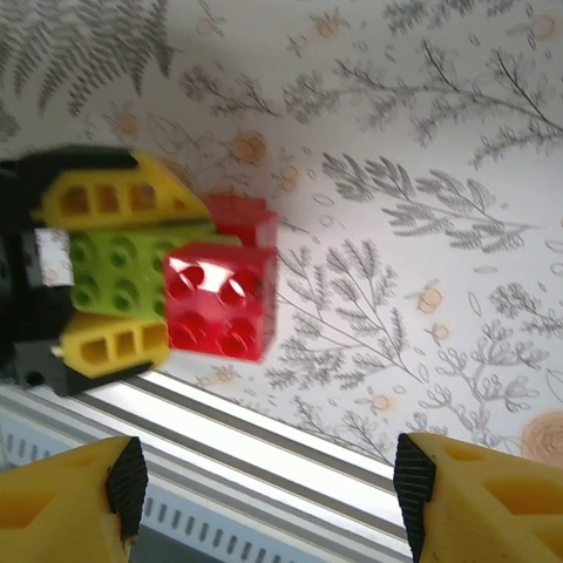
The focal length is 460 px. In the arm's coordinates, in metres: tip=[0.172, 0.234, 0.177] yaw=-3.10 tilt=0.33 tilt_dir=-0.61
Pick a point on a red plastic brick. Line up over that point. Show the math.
Red plastic brick: at (221, 305)
Spot straight below the gripper: (347, 274)
Error right in the picture ≈ -0.025 m
Error up in the picture ≈ 0.018 m (measured in the arm's xy plane; from this camera angle, the point appears below the landing spot)
Picture right, in the arm's axes = (cos(yaw), sin(yaw)) = (cos(-3.10), sin(-3.10)) = (-0.999, -0.042)
Picture up, in the arm's axes = (-sin(yaw), cos(yaw)) = (0.042, -0.999)
Move = error right × picture right + error up × picture up = -0.025 × (-0.999, -0.042) + 0.018 × (0.042, -0.999) = (0.026, -0.017) m
New position = tip + move = (0.172, 0.234) + (0.026, -0.017) = (0.198, 0.217) m
Distance to move = √(0.026² + (-0.017)²) = 0.031 m
Lined up already (within 0.02 m)? 0.031 ≥ 0.02, so no
